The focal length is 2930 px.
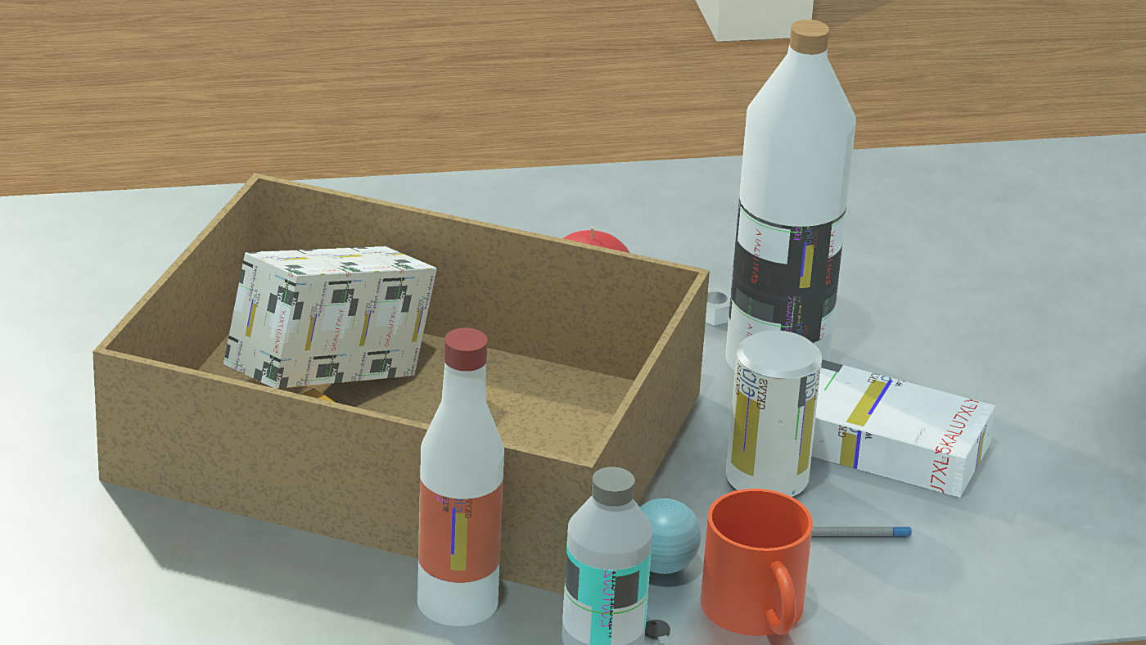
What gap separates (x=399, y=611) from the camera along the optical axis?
2165mm

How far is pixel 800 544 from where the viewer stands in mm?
2130

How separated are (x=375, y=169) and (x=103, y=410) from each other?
234.6cm

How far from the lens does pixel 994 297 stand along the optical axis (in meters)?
2.582

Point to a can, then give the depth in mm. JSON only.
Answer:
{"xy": [773, 412], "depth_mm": 2257}

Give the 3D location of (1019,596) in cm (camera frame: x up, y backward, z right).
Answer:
(-20.7, -221.6, 33.8)

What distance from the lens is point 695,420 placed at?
7.863ft

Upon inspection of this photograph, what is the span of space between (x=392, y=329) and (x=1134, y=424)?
617mm

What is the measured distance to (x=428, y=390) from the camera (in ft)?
7.909

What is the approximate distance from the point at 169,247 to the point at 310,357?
12.87 inches

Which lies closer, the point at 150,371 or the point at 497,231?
the point at 150,371

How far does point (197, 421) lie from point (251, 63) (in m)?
2.694

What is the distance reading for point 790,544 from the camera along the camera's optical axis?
2126 millimetres

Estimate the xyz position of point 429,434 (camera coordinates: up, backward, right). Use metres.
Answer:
(-0.080, -2.092, -0.103)

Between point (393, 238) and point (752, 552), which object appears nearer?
point (752, 552)

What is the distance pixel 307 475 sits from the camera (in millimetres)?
2215

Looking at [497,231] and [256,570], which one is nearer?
[256,570]

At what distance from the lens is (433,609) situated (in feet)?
7.060
